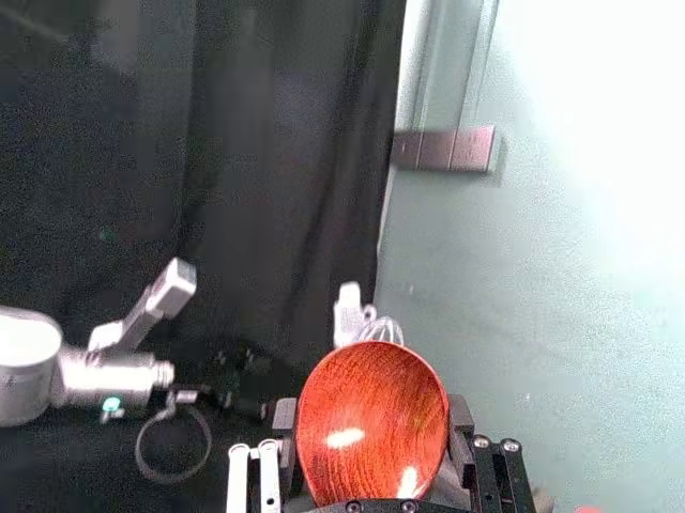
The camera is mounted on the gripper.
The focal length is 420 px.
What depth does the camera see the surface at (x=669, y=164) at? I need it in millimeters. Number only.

669

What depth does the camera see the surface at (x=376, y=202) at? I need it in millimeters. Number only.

1029

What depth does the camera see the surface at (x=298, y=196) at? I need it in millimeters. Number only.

966

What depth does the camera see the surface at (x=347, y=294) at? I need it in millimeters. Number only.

457

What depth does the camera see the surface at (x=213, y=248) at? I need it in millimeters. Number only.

889

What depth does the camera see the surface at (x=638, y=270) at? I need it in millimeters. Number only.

694

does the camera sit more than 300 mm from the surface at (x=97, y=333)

yes

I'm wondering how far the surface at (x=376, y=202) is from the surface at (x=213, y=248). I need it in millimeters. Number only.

398

